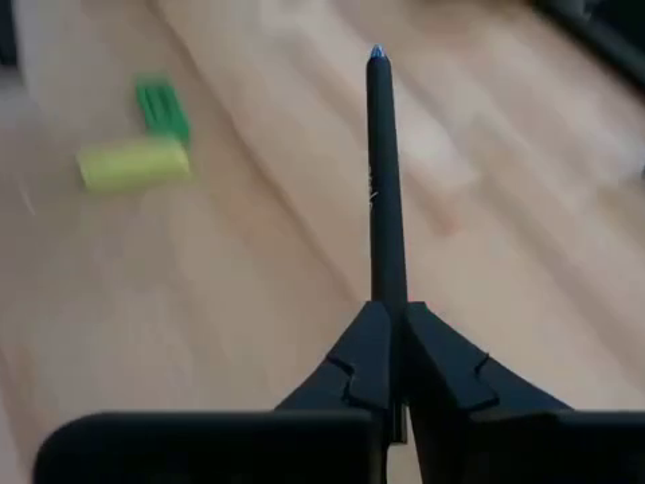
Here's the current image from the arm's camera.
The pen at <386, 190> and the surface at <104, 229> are 14.5 centimetres apart.
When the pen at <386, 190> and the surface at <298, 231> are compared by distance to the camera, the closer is the pen at <386, 190>.
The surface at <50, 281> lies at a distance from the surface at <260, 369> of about 9.4 centimetres.
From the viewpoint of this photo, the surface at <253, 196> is 23.6 centimetres away.
